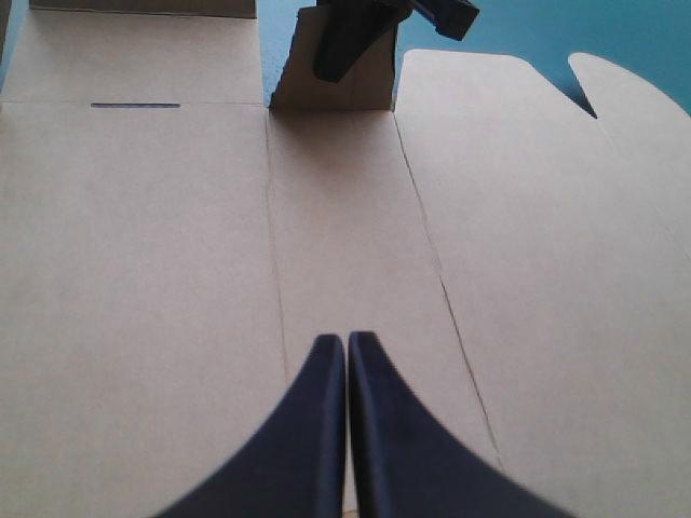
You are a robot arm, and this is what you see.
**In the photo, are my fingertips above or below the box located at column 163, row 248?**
below

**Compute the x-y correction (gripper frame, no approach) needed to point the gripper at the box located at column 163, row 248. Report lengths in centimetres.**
11.2 cm to the left; 5.7 cm down

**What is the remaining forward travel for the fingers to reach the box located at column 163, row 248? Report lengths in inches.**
8.3 in

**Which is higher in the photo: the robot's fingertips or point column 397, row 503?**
the robot's fingertips

